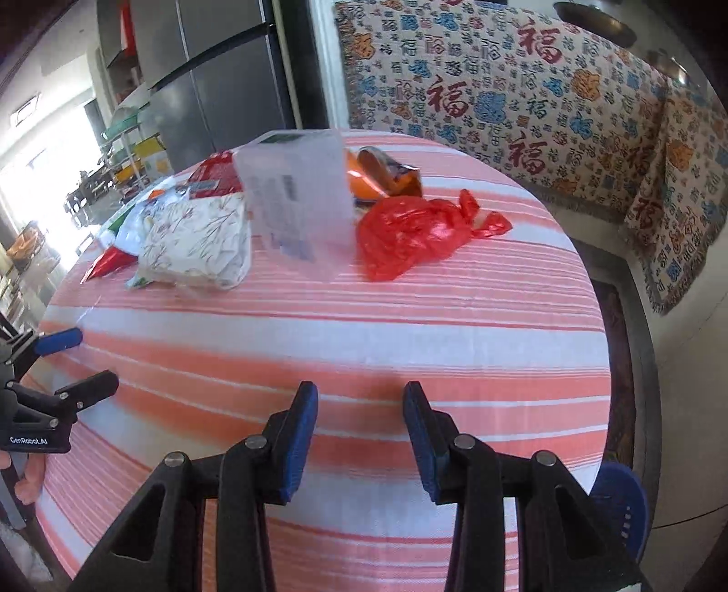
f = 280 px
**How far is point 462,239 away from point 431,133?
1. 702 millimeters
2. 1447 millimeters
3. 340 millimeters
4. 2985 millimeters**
1. 702 millimeters

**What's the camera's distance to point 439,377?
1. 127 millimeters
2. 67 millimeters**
1. 127 millimeters

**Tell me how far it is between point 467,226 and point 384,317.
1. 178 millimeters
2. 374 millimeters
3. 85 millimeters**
3. 85 millimeters

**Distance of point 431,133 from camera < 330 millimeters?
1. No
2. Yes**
1. No

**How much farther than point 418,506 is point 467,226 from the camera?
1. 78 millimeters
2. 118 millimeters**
1. 78 millimeters

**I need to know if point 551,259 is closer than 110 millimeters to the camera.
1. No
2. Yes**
1. No

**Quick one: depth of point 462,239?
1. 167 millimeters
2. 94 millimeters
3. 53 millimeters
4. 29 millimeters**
1. 167 millimeters

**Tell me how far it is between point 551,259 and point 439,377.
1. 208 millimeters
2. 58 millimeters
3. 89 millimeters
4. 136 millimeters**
4. 136 millimeters

